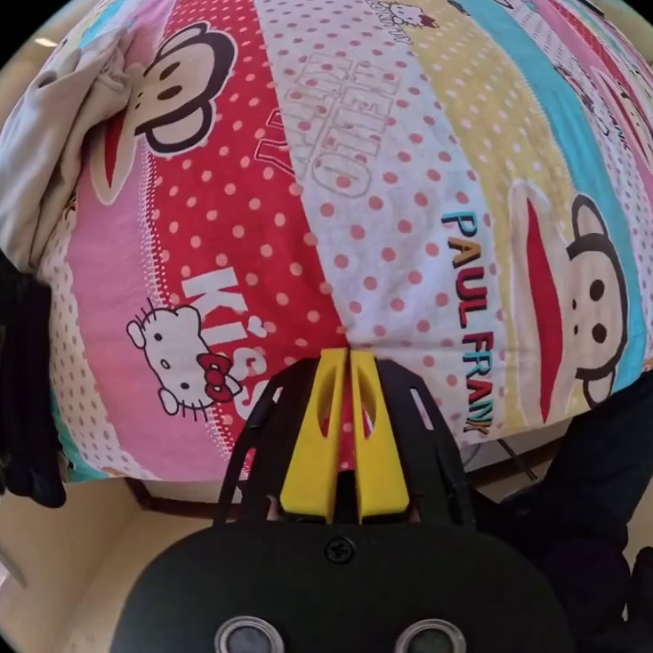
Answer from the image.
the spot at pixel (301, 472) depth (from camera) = 65 mm
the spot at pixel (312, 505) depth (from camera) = 56 mm
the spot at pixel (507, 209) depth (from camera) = 130 mm
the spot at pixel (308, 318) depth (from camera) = 150 mm
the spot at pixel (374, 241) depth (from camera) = 143 mm
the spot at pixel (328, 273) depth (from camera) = 147 mm
